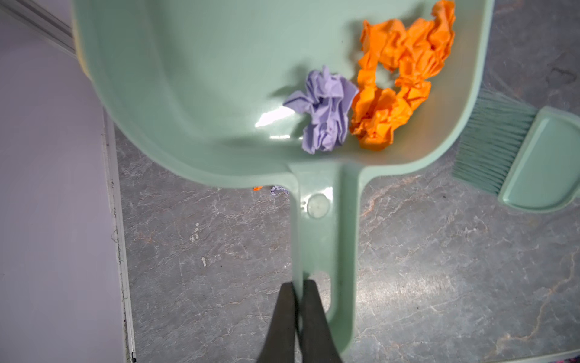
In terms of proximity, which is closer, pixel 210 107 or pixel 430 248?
pixel 210 107

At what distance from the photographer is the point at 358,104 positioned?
0.11m

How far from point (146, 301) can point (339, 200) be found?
19.61 inches

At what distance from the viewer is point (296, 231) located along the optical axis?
8.1cm

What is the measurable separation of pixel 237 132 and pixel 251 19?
0.05m

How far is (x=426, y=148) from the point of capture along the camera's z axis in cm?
9.1

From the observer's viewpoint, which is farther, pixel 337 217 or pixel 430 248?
pixel 430 248

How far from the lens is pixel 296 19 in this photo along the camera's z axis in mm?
93

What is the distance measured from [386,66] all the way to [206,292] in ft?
1.47

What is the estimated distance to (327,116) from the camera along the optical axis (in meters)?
0.10

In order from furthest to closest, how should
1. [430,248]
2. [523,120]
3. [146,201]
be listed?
[146,201] → [430,248] → [523,120]

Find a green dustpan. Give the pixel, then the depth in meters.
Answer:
(204, 79), 0.091 meters

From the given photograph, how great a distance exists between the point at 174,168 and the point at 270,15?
7.4 cm

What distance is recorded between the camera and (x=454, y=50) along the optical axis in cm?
9.6

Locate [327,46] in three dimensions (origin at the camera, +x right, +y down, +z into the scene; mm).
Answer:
(16, -60, 99)

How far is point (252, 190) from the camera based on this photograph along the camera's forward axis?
0.40 meters

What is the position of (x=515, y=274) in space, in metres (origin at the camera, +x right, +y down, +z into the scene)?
(0.371, 0.150, 0.341)

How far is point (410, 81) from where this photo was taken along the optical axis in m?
0.10
